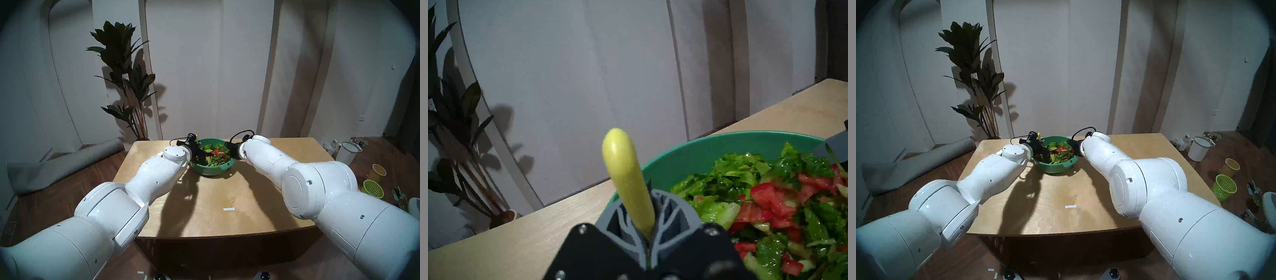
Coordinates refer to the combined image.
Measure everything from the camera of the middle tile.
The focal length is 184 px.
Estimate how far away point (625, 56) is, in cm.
114.6
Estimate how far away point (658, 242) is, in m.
0.077
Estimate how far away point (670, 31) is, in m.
1.210
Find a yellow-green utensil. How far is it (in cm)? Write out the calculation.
Position in the image: (628, 181)
Edge pixels: (616, 188), (644, 180)
Span in the image = sqrt((644 - 616)**2 + (188 - 180)**2) = 29 px
Actual span ~ 1.2 cm
Distance = focal length * actual span / span in the image = 184 * 1.2 / 29 = 7.6 cm
